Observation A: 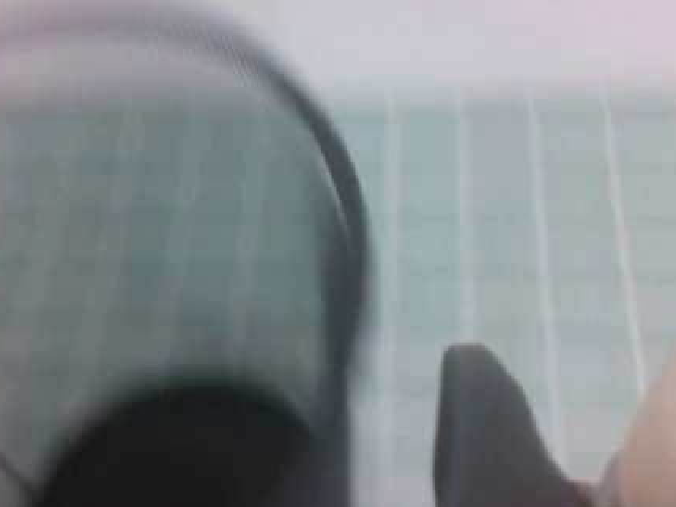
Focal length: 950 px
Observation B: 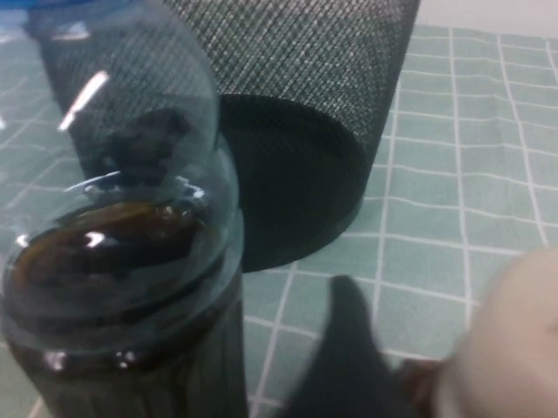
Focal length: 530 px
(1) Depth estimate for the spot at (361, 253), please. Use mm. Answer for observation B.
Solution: about 376 mm
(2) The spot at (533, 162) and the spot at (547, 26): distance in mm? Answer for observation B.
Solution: about 218 mm
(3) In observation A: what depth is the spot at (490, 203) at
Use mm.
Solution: about 529 mm
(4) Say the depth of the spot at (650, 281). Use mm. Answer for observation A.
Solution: about 489 mm
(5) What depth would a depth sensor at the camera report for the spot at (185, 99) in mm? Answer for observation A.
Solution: about 585 mm
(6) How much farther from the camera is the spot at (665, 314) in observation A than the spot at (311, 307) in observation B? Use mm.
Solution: 148 mm
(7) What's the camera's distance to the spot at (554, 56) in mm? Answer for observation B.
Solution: about 603 mm
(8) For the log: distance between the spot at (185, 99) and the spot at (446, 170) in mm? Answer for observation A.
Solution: about 169 mm
